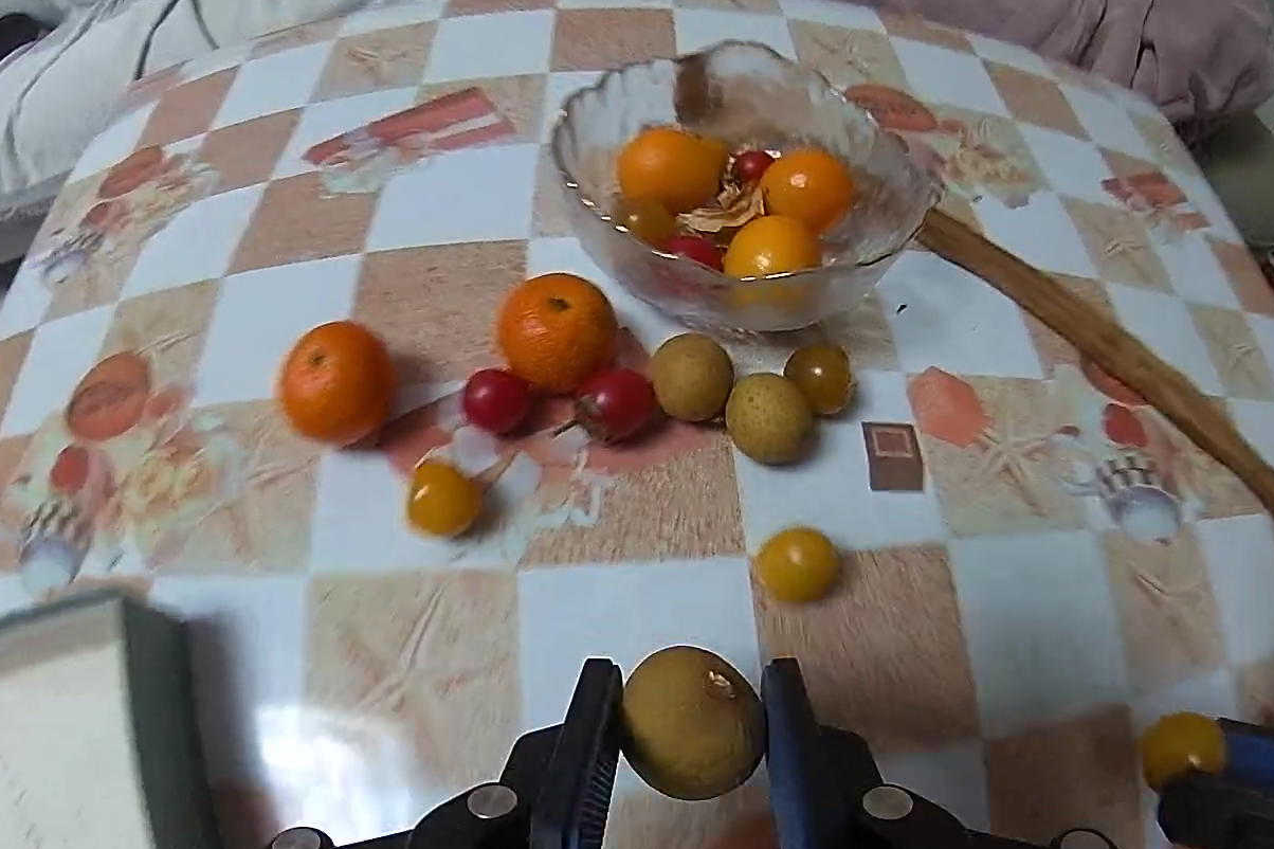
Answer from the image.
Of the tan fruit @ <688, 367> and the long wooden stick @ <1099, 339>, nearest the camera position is the tan fruit.
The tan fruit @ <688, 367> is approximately 1 inch in width.
